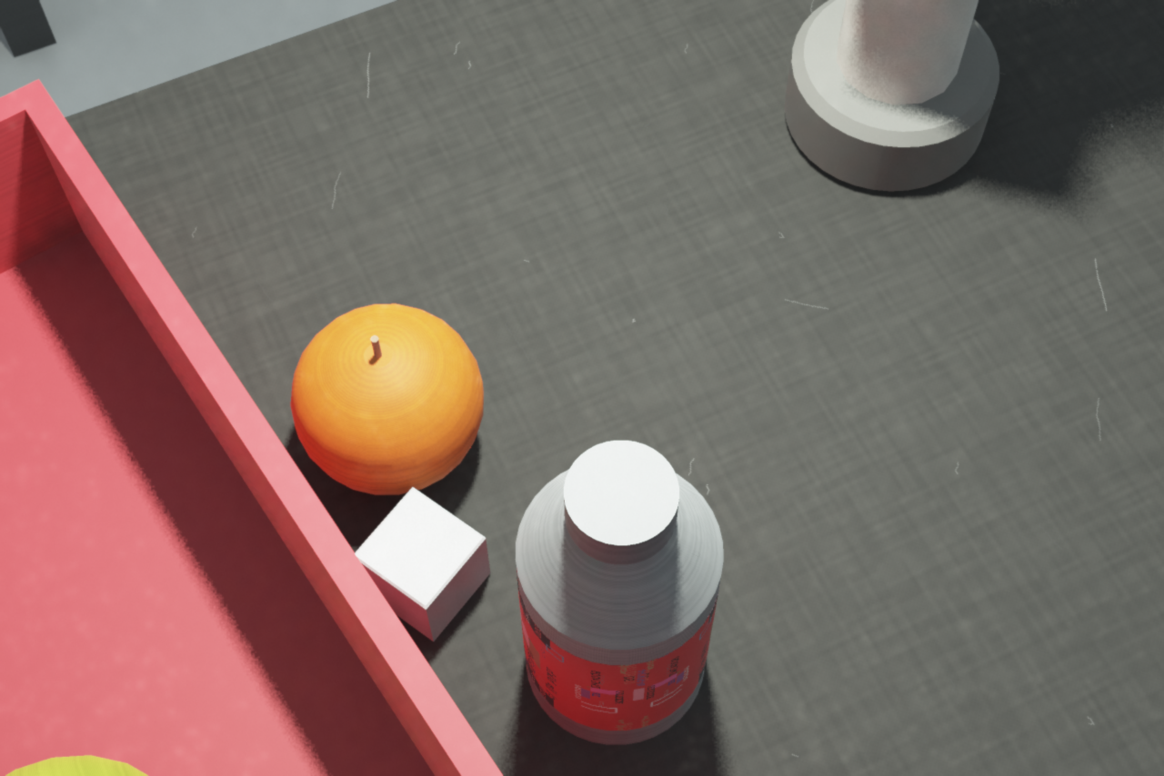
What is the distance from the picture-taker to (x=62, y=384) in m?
0.588

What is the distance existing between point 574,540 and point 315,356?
0.456ft

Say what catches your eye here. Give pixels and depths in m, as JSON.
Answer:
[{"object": "bottle", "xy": [617, 593], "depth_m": 0.442}]

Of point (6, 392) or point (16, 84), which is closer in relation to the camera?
point (6, 392)

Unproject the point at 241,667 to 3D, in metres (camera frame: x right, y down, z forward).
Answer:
(-0.110, 0.090, 0.537)

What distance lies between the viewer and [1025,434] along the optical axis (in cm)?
58.0

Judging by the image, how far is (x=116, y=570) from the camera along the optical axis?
0.554 meters

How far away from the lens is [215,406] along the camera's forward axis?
514 millimetres

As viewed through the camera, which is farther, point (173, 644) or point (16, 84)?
point (16, 84)

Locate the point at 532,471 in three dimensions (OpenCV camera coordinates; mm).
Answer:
(-17, 29, 574)

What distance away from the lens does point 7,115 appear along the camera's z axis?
555 millimetres

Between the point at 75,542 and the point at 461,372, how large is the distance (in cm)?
14.4

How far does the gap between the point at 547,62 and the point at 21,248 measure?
0.700ft

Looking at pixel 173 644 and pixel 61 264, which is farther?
pixel 61 264

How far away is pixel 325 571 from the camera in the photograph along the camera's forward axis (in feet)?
1.583

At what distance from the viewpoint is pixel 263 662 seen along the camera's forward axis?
1.764 ft

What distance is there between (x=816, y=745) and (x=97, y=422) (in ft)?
0.881

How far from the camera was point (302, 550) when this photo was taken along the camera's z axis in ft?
1.681
